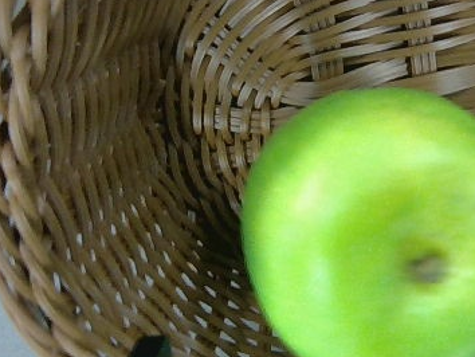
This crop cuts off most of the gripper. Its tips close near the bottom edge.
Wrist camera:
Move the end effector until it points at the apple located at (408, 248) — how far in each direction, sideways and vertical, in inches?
0.5 right; 1.0 up
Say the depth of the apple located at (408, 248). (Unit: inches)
6.3
